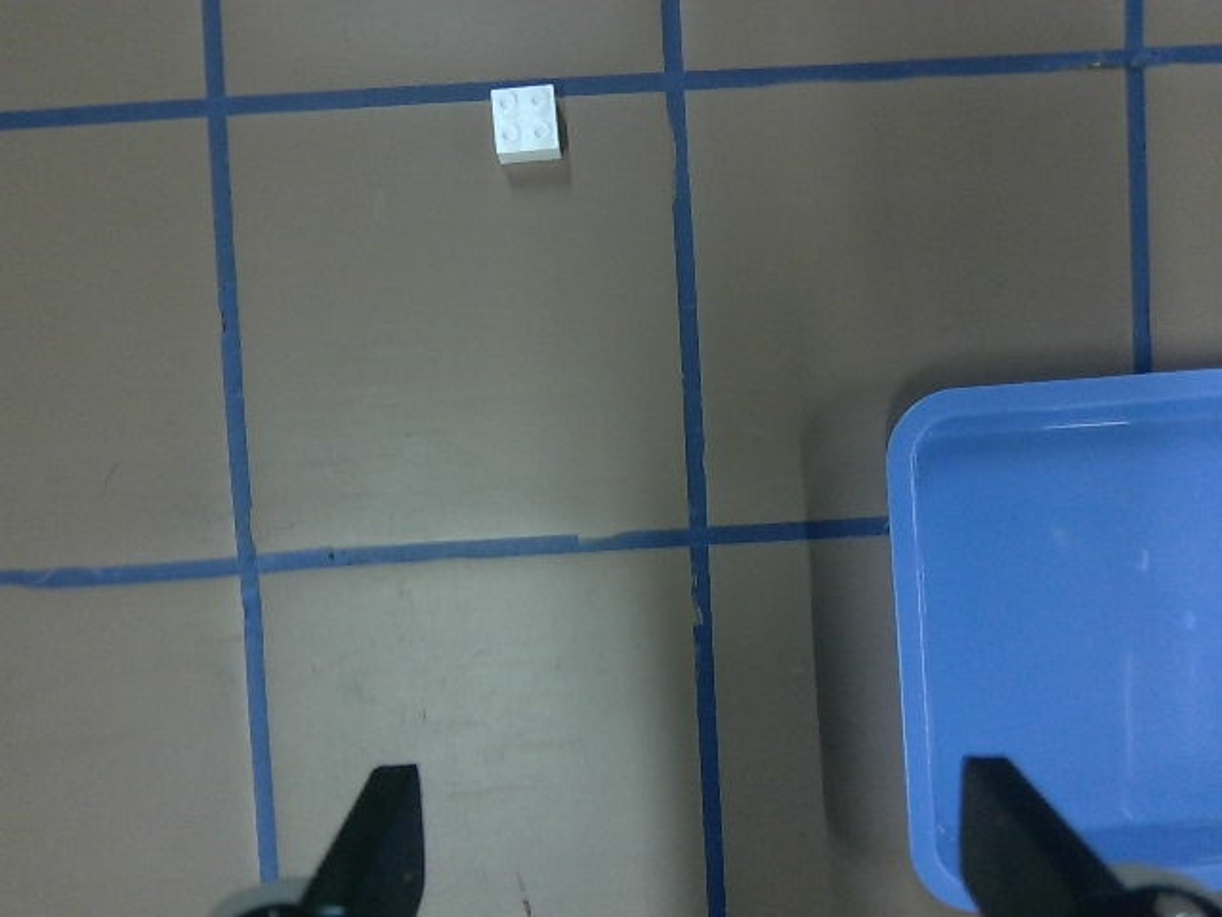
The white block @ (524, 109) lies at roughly 45cm from the camera.
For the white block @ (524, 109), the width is 3cm.
